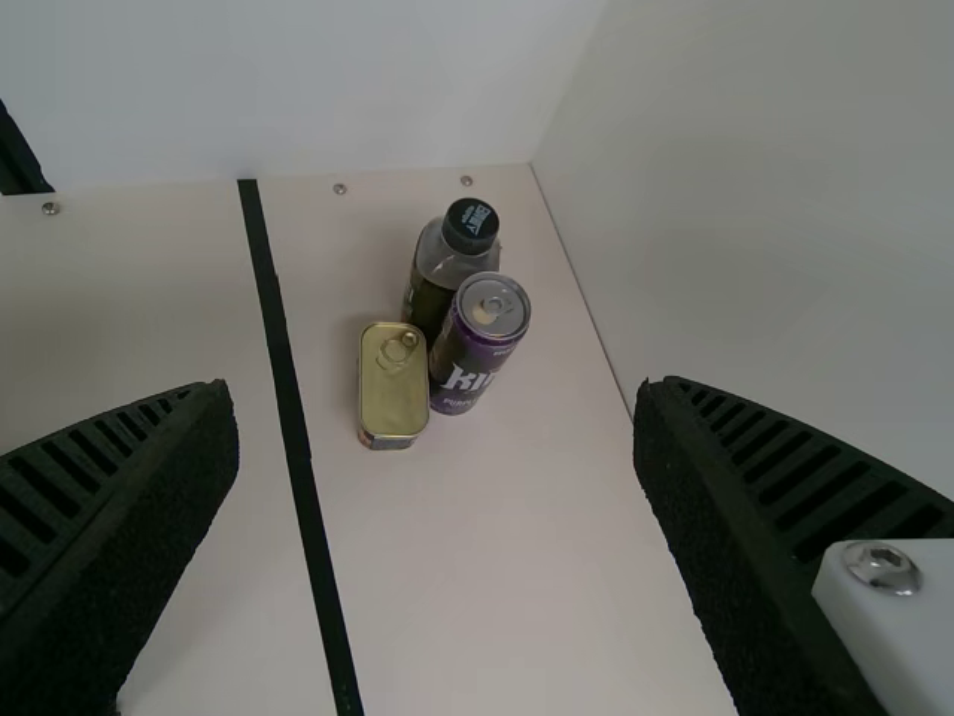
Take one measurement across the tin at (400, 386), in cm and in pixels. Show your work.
True size ≈ 5.7 cm
Endpoints: (358, 386), (428, 386)
Size in the image = 428 − 358 = 70 px
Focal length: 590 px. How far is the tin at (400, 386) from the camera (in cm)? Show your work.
Distance = focal length × true size / size in the image = 590 × 5.7 / 70 = 48.0 cm
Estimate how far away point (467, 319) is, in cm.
40.2
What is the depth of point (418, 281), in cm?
45.7
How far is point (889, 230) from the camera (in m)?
0.328
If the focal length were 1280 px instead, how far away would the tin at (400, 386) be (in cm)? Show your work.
Distance = focal length × true size / size in the image = 1280 × 5.7 / 70 = 104.2 cm
